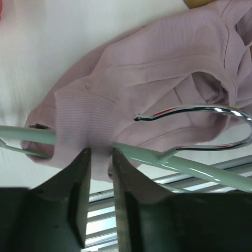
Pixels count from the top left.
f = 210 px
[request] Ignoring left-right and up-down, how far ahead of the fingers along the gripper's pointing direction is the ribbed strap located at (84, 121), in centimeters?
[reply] Looks like 2.1 cm.
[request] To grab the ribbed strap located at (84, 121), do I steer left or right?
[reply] Left, I think.
